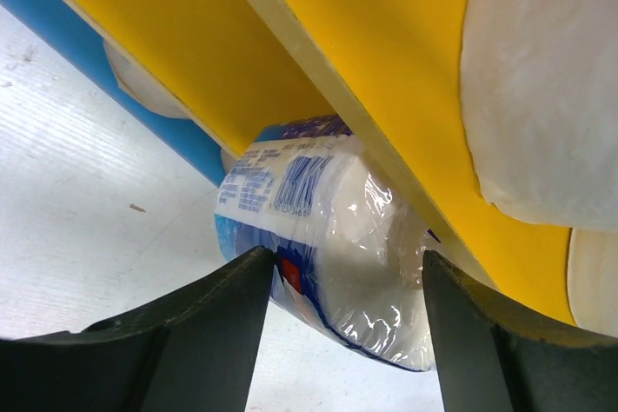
How far forward until the jaws are level with the yellow board at (375, 48)?
14 mm
Relative to the gripper, how far over to the left or right is the yellow board at (375, 48)?
Right by 9 mm
